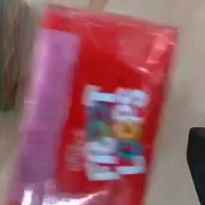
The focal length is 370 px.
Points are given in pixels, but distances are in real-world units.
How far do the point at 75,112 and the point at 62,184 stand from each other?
0.023 metres

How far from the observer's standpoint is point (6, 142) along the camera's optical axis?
236 mm

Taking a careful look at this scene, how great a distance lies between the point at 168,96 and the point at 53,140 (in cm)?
13.0

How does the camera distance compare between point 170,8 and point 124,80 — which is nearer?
point 124,80

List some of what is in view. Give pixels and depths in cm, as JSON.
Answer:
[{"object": "pink-red cereal box", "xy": [88, 129], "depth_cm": 11.8}]

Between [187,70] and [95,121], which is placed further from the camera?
[187,70]

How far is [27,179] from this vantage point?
4.72 inches

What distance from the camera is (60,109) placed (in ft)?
0.388

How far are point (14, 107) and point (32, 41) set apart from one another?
0.044m

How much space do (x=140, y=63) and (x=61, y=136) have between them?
34 mm

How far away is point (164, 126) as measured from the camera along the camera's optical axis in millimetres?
236

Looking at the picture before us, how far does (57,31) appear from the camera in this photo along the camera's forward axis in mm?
118

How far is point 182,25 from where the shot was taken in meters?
0.234

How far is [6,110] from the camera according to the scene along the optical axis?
0.220 m

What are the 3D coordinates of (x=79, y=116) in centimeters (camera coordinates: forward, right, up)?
(11.8, -0.8, -0.4)

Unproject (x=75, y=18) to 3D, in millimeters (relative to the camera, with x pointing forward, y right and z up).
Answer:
(119, -9, 27)

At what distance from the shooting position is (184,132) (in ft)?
0.773
